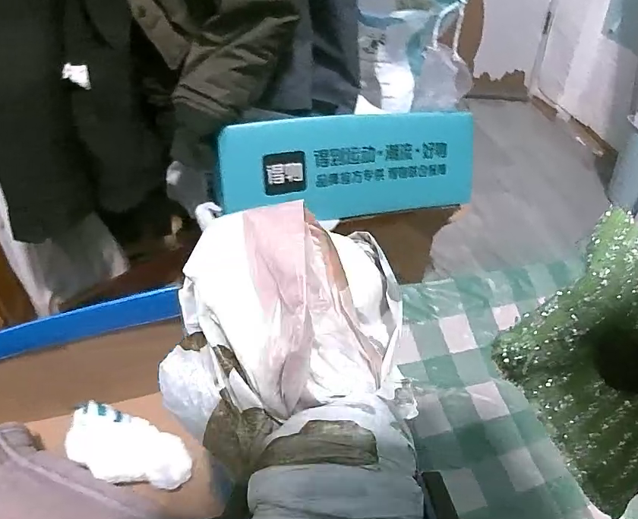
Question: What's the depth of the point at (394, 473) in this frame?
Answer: around 9.1 cm

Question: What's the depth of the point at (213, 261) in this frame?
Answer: around 11.1 cm

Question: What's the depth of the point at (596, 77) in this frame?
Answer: around 150.1 cm

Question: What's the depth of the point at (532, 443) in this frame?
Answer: around 34.2 cm

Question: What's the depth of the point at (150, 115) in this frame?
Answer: around 58.9 cm

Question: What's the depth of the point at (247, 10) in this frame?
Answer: around 46.1 cm

